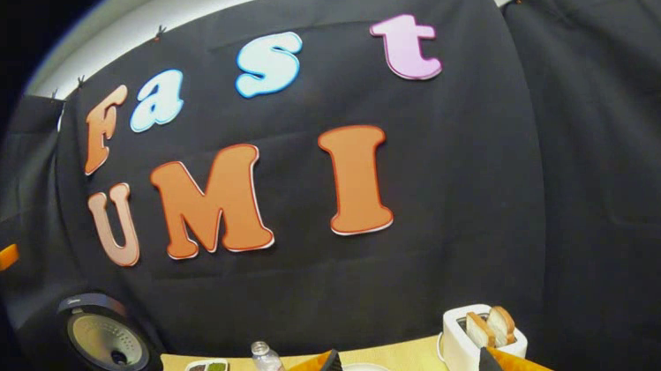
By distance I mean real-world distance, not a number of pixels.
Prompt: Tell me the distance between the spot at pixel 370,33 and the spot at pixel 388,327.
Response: ~98.7 cm

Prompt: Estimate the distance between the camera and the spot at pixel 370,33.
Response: Close to 72.2 cm.

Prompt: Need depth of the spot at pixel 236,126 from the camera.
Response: 73.7 cm or so.

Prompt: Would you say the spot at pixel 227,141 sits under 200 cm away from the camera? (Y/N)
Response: Y

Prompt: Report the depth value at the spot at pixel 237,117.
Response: Its depth is about 73.6 cm.

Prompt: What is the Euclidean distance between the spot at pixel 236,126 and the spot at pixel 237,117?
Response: Straight line: 2.8 cm.

